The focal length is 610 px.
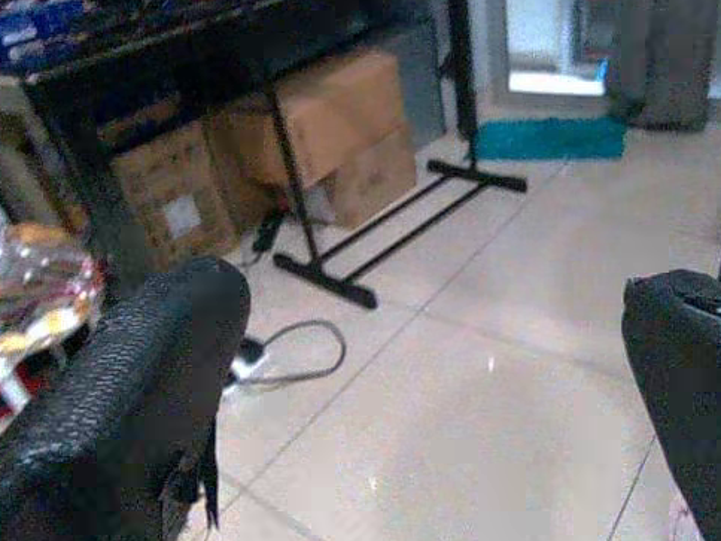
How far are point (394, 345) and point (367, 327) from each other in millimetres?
88

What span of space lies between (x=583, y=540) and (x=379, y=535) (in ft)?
1.007

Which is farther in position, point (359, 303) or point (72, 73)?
point (359, 303)

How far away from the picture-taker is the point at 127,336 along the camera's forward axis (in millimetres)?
71

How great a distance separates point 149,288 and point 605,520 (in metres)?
0.991

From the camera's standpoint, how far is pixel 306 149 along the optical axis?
1488 mm

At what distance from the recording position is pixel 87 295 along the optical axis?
116.0cm

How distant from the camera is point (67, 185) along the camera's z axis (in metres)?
1.105

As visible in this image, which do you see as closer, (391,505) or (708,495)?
(708,495)

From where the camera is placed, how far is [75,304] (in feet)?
3.756

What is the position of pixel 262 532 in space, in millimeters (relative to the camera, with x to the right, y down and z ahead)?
(-156, 423, 1004)

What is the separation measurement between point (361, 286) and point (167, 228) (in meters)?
0.523

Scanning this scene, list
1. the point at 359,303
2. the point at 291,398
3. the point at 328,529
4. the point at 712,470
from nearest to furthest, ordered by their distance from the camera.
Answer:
the point at 712,470, the point at 328,529, the point at 291,398, the point at 359,303

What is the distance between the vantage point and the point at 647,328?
86mm

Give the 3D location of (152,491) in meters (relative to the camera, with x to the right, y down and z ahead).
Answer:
(-0.023, 0.024, 0.069)

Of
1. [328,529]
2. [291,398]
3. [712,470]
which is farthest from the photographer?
[291,398]

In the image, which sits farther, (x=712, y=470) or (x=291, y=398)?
(x=291, y=398)

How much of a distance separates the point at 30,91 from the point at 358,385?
30.46 inches

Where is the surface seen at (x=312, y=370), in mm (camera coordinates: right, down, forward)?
(-97, 206, 1278)

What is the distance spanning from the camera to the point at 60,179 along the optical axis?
1.104 meters

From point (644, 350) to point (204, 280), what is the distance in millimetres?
64

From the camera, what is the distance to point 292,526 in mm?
1003

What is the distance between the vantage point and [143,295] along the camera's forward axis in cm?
8.0
